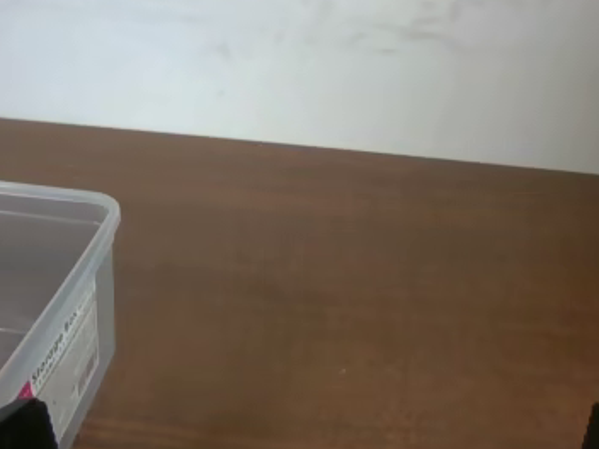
pixel column 376, row 143/pixel column 378, row 381 farther from lens: pixel column 376, row 143
pixel column 113, row 51/pixel column 322, row 434 farther from lens: pixel column 113, row 51
pixel column 147, row 448/pixel column 240, row 159 farther from lens: pixel column 240, row 159
estimated depth of pixel column 559, row 403: 12.9 inches
